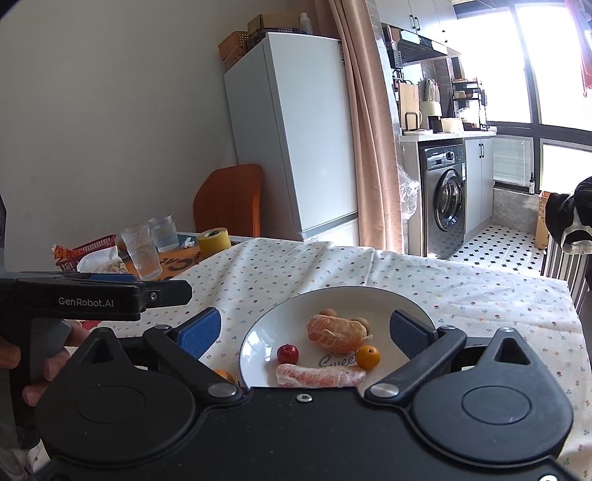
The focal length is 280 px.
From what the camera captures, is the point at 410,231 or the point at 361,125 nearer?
the point at 361,125

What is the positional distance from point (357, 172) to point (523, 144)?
196.7 centimetres

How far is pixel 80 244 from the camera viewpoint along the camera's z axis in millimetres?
1061

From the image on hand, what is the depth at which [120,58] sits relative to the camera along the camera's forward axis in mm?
947

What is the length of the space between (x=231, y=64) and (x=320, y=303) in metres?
1.364

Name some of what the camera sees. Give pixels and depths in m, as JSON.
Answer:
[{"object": "plate", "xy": [370, 296], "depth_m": 0.340}, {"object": "table", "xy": [481, 296], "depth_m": 0.335}, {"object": "fruits", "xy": [335, 333], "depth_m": 0.292}]

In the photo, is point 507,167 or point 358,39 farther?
point 507,167

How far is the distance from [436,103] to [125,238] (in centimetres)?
219.1

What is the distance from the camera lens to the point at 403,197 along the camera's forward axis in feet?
4.555

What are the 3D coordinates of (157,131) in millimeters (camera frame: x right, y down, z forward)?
(-747, -579, 1189)

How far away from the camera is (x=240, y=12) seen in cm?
120.0

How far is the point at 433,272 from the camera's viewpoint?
42.5 centimetres

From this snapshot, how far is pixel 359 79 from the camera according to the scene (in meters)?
1.082

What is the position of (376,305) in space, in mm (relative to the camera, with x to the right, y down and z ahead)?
(91, 76, 330)

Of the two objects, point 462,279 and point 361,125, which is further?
point 361,125

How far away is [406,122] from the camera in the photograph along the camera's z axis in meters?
1.513

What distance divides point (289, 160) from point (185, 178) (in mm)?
637

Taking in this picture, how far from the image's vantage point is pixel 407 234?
61.17 inches
